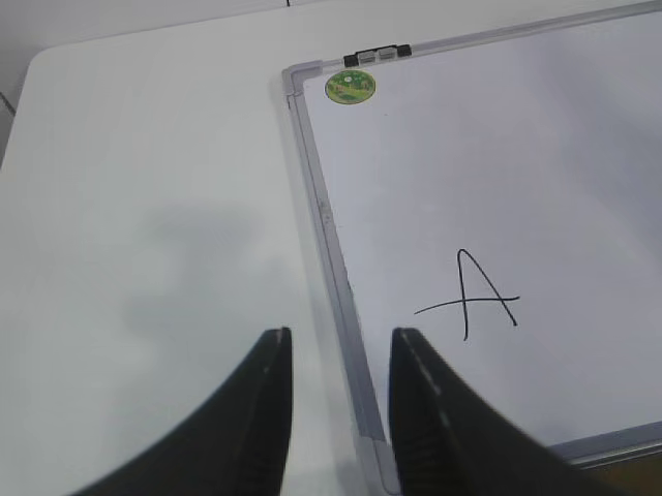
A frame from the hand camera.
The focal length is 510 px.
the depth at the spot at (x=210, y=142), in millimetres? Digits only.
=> 504
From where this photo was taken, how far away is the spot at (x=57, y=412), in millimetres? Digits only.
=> 359
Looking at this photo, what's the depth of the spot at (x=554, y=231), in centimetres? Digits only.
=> 41.2
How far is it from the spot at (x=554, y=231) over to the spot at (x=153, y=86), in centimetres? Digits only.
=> 43.3
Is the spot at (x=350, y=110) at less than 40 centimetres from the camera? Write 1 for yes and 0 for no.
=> 0
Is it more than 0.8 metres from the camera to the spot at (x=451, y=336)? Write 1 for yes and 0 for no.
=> 0
